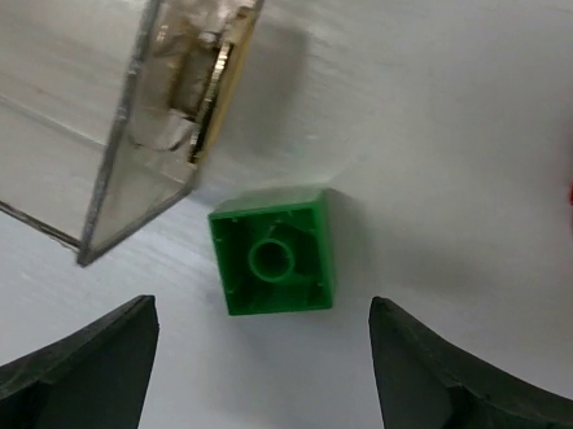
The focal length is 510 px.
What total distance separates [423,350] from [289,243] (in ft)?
0.183

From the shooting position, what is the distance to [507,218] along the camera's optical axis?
151 mm

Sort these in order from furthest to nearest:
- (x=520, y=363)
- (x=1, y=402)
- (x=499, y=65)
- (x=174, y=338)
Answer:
(x=174, y=338) → (x=520, y=363) → (x=499, y=65) → (x=1, y=402)

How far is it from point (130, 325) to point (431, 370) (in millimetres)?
71

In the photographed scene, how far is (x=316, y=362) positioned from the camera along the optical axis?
175 mm

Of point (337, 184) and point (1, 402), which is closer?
point (1, 402)

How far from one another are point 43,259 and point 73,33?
80mm

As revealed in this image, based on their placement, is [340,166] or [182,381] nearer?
[340,166]

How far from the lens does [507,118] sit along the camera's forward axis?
144mm

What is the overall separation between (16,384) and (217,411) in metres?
0.119

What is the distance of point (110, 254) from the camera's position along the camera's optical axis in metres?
0.178

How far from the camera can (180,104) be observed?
0.385ft

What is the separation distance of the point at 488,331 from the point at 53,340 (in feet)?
0.520

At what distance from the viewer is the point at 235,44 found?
0.115 metres

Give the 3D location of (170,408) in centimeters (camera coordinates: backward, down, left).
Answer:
(-19.2, 7.5, 4.5)

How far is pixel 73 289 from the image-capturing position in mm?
185

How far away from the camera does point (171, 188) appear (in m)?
0.144

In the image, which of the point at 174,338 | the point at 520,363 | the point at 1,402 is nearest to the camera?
the point at 1,402

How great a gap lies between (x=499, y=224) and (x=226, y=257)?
82mm

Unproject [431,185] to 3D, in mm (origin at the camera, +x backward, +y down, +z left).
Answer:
(-153, -8, -43)

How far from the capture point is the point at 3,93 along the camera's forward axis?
169 mm

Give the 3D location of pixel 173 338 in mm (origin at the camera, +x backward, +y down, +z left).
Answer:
(-183, 45, 41)

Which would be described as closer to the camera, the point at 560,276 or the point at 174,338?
the point at 560,276
